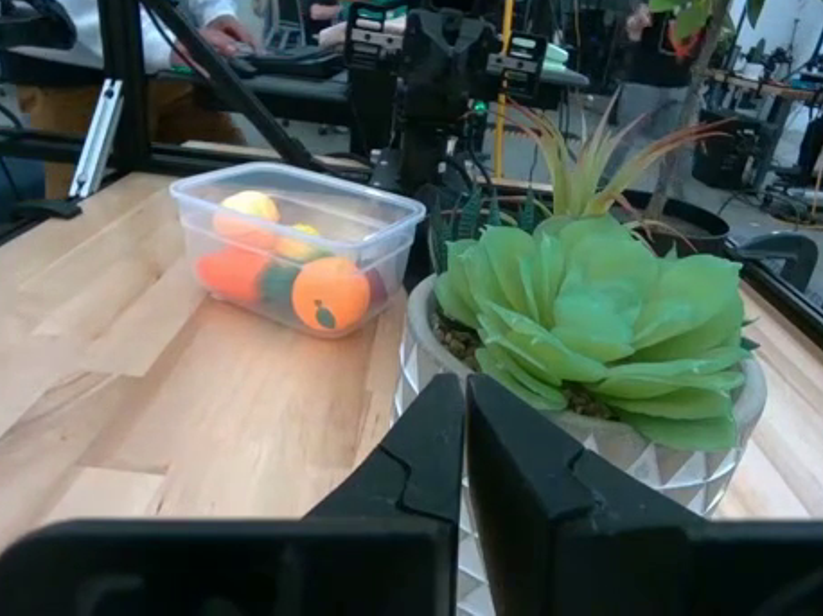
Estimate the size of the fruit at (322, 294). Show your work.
Real size ≈ 5.4 cm
Opposite edges: (292, 294), (369, 294)
Size in pixels = 369 − 292 = 77 px
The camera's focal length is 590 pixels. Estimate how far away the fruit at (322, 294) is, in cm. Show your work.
Distance = focal length × real size ÷ size in pixels = 590 × 5.4 ÷ 77 = 41.4 cm
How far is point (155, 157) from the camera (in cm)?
72.1
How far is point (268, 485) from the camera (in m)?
0.296
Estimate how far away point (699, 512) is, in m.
0.191
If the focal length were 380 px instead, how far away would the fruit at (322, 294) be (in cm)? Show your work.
Distance = focal length × real size ÷ size in pixels = 380 × 5.4 ÷ 77 = 26.6 cm
